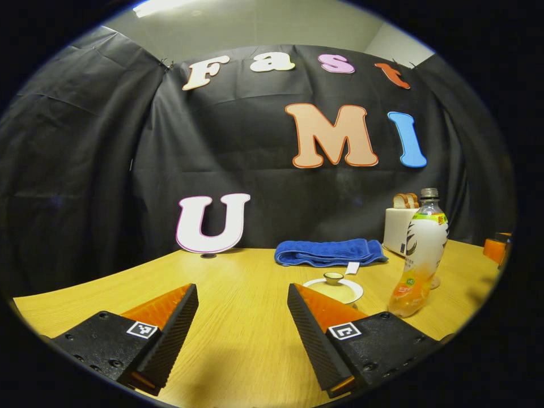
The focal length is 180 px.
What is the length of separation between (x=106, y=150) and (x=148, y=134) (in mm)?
260

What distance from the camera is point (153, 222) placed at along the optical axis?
668 mm

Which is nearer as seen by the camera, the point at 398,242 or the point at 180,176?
the point at 398,242

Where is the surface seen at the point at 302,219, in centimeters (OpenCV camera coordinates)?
(13.0, 7.1, 76.0)

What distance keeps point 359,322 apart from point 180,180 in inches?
34.50

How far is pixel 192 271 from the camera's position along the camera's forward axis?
43.4 centimetres

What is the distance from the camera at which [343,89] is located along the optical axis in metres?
0.68

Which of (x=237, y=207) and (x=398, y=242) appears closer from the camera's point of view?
(x=398, y=242)

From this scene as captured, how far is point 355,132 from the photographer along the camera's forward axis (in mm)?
681

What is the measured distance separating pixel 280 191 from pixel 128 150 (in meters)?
0.71

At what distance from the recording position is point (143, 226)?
0.65 meters

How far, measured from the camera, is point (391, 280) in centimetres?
33.4

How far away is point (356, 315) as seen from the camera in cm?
8.4

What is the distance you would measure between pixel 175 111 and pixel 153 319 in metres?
1.04

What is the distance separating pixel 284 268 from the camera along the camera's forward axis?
0.49m

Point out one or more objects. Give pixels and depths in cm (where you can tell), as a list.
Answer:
- upright water bottle (418,255)
- pale lidded teacup (334,286): 22.4 cm

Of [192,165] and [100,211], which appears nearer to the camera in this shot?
[100,211]

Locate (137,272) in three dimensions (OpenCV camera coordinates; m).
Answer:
(-0.351, 0.211, 0.354)
